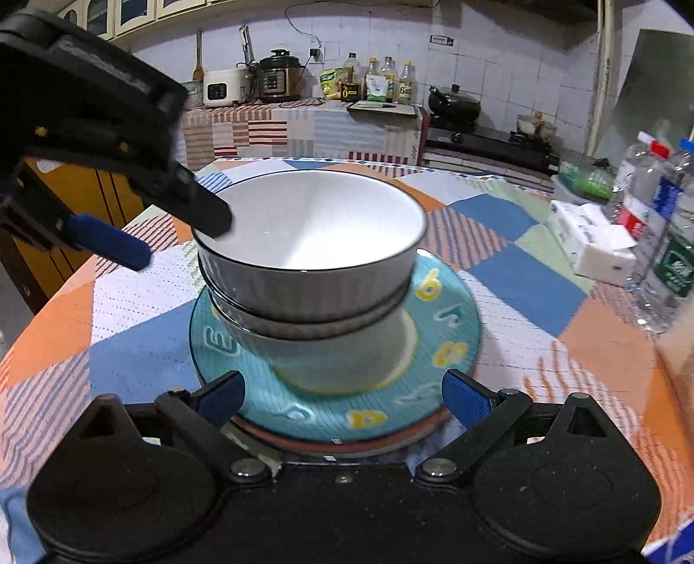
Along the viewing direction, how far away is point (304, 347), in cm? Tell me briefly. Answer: The distance between the lens and point (304, 347) is 15.2 cm.
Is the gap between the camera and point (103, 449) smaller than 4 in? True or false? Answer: true
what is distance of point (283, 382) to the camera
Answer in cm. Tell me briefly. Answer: Seen from the camera, point (283, 382) lies at a depth of 20.3 cm.
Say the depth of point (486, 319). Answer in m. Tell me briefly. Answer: The distance from the camera to point (486, 319) is 0.281 m.
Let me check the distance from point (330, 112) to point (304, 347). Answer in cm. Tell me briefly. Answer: The distance separating point (330, 112) and point (304, 347) is roughly 130.5 cm.
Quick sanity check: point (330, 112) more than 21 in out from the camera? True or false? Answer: true
